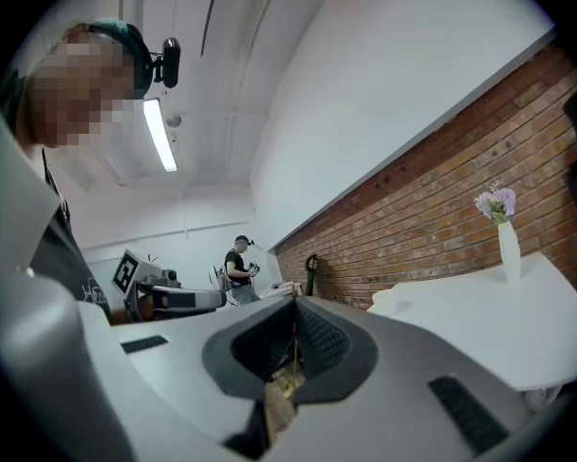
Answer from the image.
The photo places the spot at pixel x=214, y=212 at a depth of 290 centimeters.
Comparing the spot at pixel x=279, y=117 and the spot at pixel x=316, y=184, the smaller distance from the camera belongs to the spot at pixel x=316, y=184.
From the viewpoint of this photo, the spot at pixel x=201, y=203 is 286 centimeters away.
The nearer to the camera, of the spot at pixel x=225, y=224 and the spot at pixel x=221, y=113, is the spot at pixel x=221, y=113.
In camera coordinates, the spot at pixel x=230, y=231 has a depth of 290 centimeters.
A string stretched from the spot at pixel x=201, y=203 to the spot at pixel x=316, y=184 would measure 275 centimeters.
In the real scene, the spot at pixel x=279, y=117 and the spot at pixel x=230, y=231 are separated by 228 centimeters, point to point.
